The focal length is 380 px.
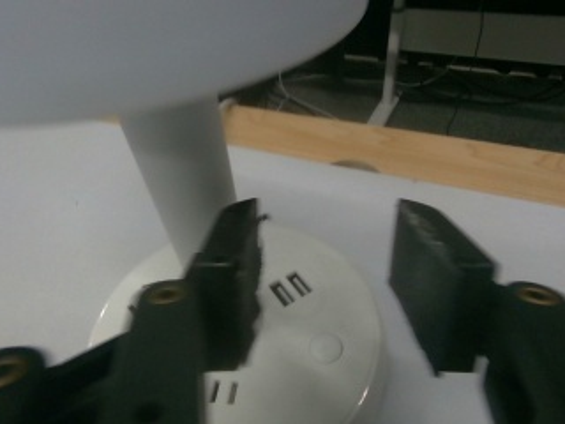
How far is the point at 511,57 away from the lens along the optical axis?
56.74 inches

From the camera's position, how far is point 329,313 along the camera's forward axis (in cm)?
15.4

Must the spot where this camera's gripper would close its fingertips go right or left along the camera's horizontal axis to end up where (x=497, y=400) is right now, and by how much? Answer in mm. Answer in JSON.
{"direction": "right", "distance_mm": 28}

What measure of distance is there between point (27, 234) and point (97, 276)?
0.07 metres

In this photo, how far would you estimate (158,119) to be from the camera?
3.26 inches

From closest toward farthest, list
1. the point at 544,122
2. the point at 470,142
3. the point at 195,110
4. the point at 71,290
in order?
the point at 195,110 < the point at 71,290 < the point at 470,142 < the point at 544,122

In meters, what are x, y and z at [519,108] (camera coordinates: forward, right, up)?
(1.647, 1.038, 0.451)

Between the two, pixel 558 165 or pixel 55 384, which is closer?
pixel 55 384

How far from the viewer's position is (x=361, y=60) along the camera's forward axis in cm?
207.2

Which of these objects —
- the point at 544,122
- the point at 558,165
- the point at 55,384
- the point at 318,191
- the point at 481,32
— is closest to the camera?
the point at 55,384

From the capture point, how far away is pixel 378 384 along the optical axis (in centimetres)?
13.7

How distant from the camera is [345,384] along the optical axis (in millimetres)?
132

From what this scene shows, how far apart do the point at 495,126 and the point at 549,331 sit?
1.75m

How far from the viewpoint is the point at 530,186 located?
0.930 feet

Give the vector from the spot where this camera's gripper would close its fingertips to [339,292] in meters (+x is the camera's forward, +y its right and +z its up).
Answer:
(0.049, 0.014, -0.025)

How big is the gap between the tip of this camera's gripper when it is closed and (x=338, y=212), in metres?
0.13

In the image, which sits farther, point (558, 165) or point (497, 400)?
point (558, 165)

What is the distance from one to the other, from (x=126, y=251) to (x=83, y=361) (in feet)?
0.56

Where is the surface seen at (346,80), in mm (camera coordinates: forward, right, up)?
(1901, 322, 654)

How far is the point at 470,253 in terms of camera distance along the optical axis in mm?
76

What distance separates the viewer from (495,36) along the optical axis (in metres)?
1.43

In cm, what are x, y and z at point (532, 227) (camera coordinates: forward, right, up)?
(22.5, 14.9, -0.9)

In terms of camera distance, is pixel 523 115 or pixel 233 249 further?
pixel 523 115

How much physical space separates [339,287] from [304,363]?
0.124ft

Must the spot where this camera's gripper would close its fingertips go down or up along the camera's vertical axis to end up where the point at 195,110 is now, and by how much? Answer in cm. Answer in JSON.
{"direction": "up", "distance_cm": 3.1}

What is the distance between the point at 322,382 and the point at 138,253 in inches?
5.48

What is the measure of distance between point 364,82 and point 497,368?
1965 millimetres
